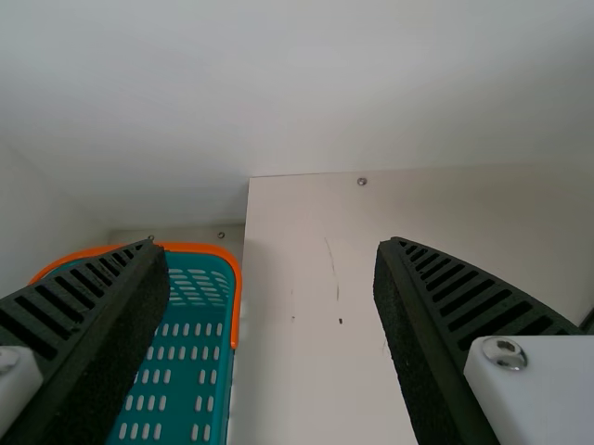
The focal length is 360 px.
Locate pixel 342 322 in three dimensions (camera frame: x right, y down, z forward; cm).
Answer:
(5.5, 13.0, 44.7)

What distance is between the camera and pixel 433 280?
9.6 cm

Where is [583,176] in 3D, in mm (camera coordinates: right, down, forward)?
(415, -58, 519)

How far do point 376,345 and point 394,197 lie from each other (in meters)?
0.215

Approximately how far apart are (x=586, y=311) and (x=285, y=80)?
0.447 metres

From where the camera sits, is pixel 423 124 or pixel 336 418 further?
pixel 423 124

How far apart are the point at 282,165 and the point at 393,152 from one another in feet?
0.538

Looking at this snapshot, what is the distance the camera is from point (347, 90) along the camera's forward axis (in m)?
0.434

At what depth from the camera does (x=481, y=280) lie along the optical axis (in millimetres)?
91

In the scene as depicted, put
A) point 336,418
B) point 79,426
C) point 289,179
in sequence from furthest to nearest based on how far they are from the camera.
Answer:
point 289,179
point 336,418
point 79,426

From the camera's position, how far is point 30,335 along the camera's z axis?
7.5cm

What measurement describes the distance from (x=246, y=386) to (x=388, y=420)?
0.531 ft

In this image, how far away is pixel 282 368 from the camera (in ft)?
1.393

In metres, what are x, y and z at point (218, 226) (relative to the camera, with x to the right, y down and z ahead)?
(-0.150, 0.019, 0.691)

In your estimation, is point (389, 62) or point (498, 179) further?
point (498, 179)

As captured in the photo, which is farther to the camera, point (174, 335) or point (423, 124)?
point (174, 335)

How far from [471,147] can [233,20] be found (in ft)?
1.186

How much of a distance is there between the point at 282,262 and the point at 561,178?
423mm

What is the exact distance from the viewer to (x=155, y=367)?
570mm

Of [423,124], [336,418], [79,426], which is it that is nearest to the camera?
[79,426]

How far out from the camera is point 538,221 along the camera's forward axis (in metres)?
0.490

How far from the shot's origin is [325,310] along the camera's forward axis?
1.498 feet

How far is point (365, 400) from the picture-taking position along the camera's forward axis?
39.8cm
